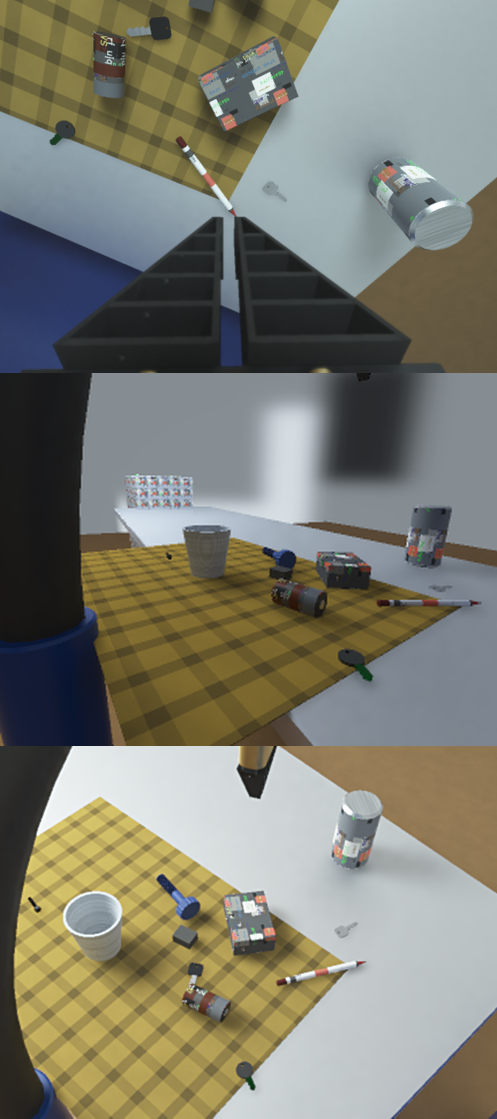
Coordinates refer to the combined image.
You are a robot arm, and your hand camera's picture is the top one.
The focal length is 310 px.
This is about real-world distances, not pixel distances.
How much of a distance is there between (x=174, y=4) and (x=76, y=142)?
0.207 meters

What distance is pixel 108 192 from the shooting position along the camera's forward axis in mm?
434

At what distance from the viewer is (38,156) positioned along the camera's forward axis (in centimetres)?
40.2

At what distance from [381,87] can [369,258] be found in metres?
0.272

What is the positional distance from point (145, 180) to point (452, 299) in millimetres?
1636

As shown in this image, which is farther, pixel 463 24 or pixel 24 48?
pixel 463 24

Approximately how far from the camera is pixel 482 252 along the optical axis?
1383 millimetres

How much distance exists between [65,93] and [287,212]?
33.0 cm

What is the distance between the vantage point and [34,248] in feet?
1.811

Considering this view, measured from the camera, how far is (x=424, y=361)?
1.740 m

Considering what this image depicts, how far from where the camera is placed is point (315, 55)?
372mm

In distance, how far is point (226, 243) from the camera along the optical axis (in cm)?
48.9

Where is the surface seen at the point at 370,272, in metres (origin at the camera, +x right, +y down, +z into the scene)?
(0.204, 0.147, 0.537)

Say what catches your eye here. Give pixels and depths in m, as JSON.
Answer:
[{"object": "pen", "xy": [205, 174], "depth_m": 0.420}, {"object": "box", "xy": [249, 84], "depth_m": 0.344}, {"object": "can", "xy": [420, 205], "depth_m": 0.345}, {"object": "key", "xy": [154, 28], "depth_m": 0.342}, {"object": "battery", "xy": [109, 65], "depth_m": 0.328}]

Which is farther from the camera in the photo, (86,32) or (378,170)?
(378,170)

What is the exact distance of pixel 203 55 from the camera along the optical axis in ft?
1.184

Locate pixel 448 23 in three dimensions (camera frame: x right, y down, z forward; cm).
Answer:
(21.7, -17.7, 36.8)
